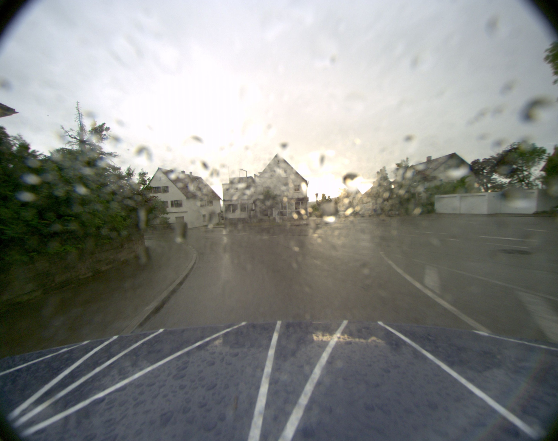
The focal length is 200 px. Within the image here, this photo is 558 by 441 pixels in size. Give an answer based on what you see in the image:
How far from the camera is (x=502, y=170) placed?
101 ft

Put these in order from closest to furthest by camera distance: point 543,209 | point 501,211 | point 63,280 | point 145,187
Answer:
point 63,280 < point 145,187 < point 543,209 < point 501,211

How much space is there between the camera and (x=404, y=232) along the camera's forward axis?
12312 mm

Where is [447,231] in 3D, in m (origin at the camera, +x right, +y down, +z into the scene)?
(9.82, 0.52, 11.49)

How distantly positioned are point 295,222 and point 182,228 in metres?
22.2

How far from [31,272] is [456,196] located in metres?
36.5

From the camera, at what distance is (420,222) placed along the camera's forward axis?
18.2 meters

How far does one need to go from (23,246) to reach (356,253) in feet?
32.2

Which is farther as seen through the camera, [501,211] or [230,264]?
[501,211]

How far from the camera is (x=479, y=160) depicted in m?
33.6

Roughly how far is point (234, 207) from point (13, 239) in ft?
113

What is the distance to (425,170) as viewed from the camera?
122 ft

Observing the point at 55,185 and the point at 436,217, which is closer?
the point at 55,185

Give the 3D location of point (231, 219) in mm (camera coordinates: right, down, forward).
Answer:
(-8521, -463, 34315)

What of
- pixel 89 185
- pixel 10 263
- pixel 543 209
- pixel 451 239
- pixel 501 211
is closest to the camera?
pixel 10 263

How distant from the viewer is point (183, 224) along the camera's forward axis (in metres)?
35.6

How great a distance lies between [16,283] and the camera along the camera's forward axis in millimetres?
4002

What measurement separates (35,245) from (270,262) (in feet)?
19.8

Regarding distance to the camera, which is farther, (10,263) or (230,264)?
(230,264)

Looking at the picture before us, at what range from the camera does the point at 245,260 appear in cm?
811

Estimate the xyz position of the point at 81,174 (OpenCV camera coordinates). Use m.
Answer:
(-6.72, -1.62, 6.62)

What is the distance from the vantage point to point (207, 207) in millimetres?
43262

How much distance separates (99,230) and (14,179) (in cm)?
228
